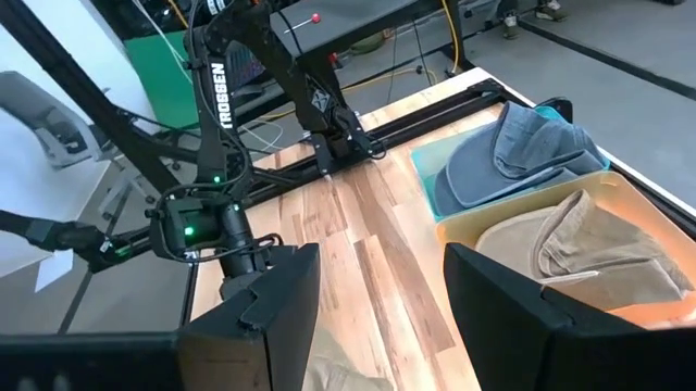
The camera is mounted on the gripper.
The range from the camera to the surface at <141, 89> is 347.1 centimetres.
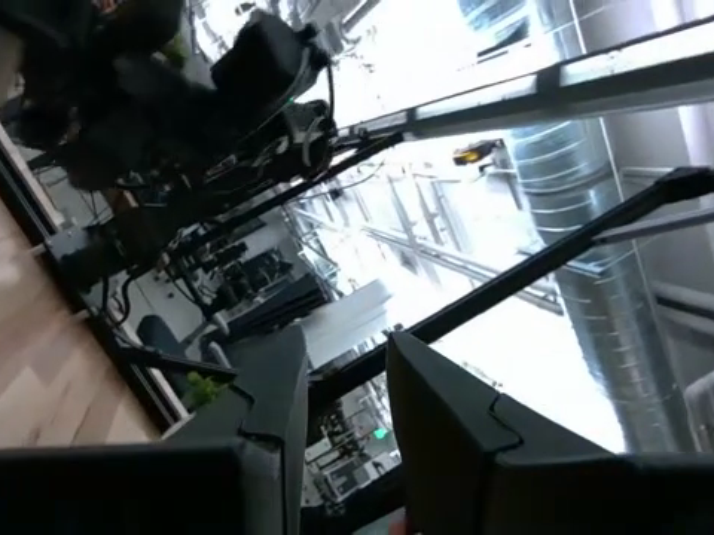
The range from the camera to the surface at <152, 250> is 68.4 centimetres.
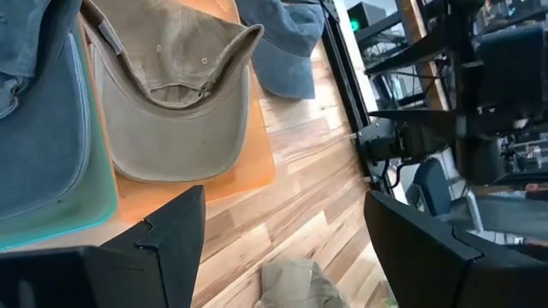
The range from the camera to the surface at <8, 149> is 21.3 centimetres.
